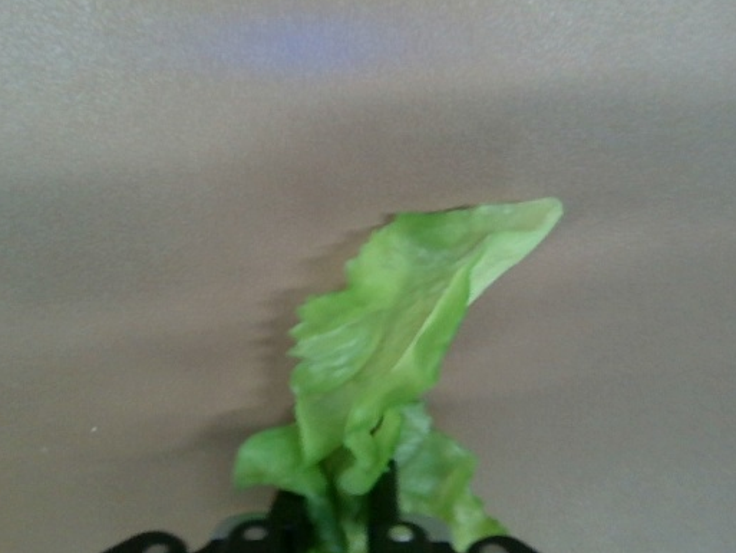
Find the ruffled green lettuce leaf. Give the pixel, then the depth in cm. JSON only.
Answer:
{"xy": [392, 339], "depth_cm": 13.3}

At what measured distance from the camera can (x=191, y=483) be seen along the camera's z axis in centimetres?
16.1

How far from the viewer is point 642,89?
5.31 inches

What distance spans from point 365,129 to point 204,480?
0.109 meters

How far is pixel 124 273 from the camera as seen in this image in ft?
0.460

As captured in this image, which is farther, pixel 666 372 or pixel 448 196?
pixel 666 372

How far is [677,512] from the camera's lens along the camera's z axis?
0.179 metres

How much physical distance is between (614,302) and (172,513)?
0.142 metres

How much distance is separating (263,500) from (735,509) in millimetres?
156

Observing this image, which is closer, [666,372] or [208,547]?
[208,547]

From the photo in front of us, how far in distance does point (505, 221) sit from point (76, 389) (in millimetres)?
121

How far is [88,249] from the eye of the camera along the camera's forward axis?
5.42 inches

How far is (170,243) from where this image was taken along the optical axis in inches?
5.46

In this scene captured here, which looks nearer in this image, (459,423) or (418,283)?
(418,283)

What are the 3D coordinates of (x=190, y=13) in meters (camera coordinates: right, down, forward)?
(-0.039, -0.057, 0.123)

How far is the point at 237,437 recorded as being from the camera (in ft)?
0.514

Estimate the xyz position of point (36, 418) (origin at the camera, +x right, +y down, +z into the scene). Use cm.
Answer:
(-9.0, 3.9, 15.1)

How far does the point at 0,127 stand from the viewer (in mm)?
128
